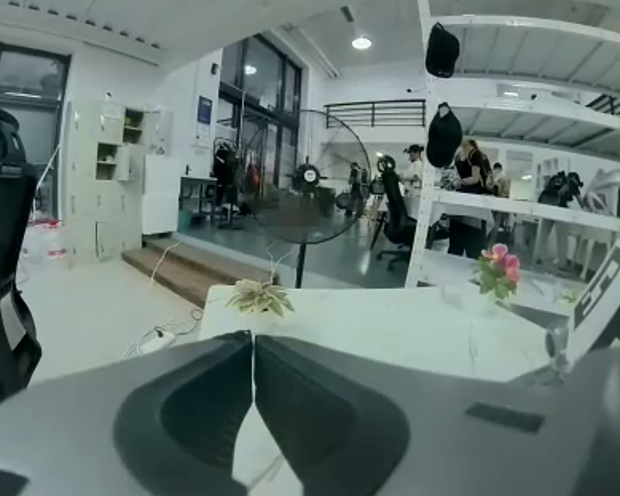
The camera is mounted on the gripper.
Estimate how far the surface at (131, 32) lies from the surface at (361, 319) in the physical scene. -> 3.72 m.
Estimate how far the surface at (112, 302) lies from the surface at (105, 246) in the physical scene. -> 1.01 m.
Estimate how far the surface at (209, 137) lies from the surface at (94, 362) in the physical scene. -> 3.68 m.
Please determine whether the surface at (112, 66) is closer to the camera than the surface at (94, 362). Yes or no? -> No.
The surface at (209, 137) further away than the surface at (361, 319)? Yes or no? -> Yes.
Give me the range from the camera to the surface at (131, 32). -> 1.69 m.
